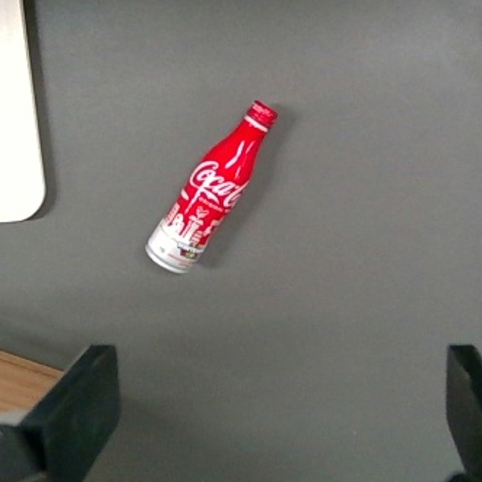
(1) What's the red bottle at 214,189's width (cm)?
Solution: roughly 5.3 cm
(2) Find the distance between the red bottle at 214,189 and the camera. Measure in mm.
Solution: 545 mm from the camera.
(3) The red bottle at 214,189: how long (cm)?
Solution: I make the red bottle at 214,189 about 19.1 cm.
